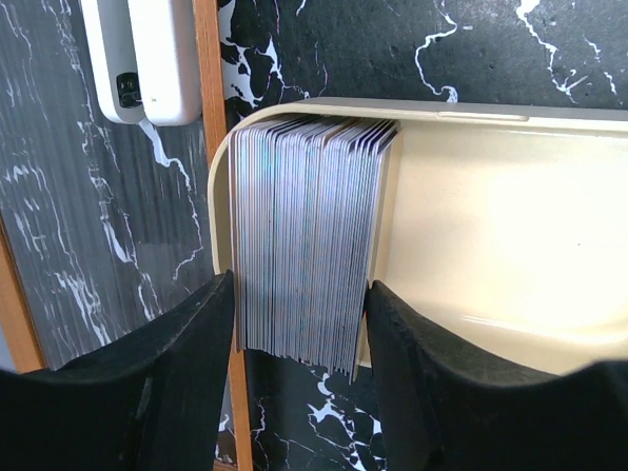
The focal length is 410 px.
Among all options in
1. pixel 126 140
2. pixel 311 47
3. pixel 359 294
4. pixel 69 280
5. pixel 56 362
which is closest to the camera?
pixel 359 294

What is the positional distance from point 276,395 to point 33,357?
0.195 meters

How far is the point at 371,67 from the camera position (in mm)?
166

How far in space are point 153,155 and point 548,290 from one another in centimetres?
19.7

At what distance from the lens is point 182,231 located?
0.226 metres

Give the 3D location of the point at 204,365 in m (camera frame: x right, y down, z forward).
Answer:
(-0.025, 0.030, 0.096)

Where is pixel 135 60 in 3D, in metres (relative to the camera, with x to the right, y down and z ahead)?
(-0.076, -0.074, 0.172)

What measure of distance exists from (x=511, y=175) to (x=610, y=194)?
3.5cm

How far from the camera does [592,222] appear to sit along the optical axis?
0.158 m

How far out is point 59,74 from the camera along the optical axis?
21.1 centimetres

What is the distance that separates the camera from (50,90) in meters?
0.217

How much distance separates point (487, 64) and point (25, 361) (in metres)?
0.361

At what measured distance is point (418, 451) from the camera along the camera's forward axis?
0.244ft

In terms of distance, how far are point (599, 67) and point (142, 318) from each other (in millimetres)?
265

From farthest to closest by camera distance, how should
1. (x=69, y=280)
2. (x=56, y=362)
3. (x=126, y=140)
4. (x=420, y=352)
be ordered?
(x=56, y=362) > (x=69, y=280) > (x=126, y=140) > (x=420, y=352)

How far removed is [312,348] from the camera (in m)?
0.148

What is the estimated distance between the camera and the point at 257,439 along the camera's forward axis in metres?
0.276

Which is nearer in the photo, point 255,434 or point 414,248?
point 414,248

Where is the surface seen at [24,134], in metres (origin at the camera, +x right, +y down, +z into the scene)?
(-0.168, -0.059, 0.234)

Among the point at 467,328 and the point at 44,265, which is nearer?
the point at 467,328

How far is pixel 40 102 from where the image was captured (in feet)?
0.728
